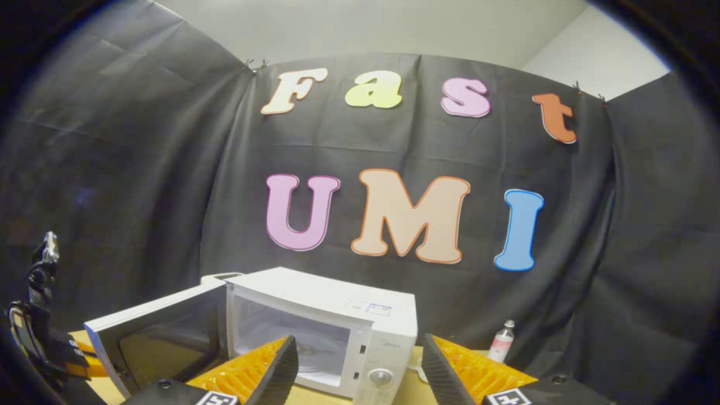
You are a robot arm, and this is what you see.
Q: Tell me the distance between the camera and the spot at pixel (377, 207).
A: Around 825 millimeters.
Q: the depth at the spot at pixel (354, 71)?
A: About 967 millimeters from the camera.
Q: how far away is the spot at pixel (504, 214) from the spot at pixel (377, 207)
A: approx 440 millimeters
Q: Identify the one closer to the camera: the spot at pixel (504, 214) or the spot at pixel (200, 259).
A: The spot at pixel (504, 214) is nearer the lens.
